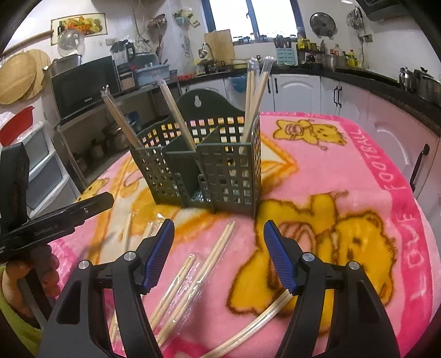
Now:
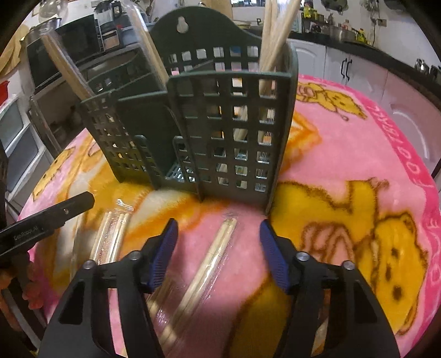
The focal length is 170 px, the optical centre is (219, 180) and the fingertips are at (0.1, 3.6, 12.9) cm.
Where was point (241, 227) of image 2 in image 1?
[238, 226]
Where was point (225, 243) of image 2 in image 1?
[228, 235]
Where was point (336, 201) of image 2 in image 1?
[300, 208]
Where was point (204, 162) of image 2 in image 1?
[215, 188]
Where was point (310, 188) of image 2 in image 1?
[282, 201]
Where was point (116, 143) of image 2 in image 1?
[158, 177]
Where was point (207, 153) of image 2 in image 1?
[217, 183]
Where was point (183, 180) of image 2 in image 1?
[202, 200]
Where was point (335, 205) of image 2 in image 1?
[299, 210]
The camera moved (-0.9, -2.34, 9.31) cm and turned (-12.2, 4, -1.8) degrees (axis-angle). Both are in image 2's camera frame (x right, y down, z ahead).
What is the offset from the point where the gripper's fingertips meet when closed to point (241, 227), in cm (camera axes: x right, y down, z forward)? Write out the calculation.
In image 1: (238, 226)
Lens distortion: small
With the camera's turn undone = (238, 226) rotated by (12.2, -4, 1.8) degrees = (225, 189)
Shift in y = 189 − 227 = -38 px
Pixels from centre = 189 − 180 = 9 px
Depth = (focal length × move down − pixels from centre × move ahead) ÷ shift = (170 × (-2.34) − 9 × 9.31) ÷ (-38) = (-397.8 − 83.79) ÷ (-38) = -481.59 ÷ (-38) = 12.7 cm
Right of the camera = (x − centre x) × depth ÷ focal length = (241 − 219) × 12.7 ÷ 170 = 1.6 cm
Down from the camera = (y − centre y) × depth ÷ focal length = (227 − 180) × 12.7 ÷ 170 = 3.5 cm
Offset = (right, down, depth) − fingertips = (1.6, 3.5, 12.7) − (0.1, 3.6, 12.9) = (1.5, -0.1, -0.2) cm
Between the fingers? yes
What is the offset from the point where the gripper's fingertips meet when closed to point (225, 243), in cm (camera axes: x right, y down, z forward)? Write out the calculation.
In image 1: (228, 235)
Lens distortion: small
With the camera's turn undone = (228, 235) rotated by (12.2, -4, 1.8) degrees = (215, 197)
Shift in y = 197 − 243 = -46 px
Pixels from centre = 197 − 180 = 17 px
Depth = (focal length × move down − pixels from centre × move ahead) ÷ shift = (170 × (-2.34) − 17 × 9.31) ÷ (-46) = (-397.8 − 158.27) ÷ (-46) = -556.07 ÷ (-46) = 12.1 cm
Right of the camera ≈ 0.5 cm
Down from the camera ≈ 4.7 cm
Offset = (right, down, depth) − fingertips = (0.5, 4.7, 12.1) − (0.1, 3.6, 12.9) = (0.4, 1.1, -0.8) cm
Between the fingers? yes
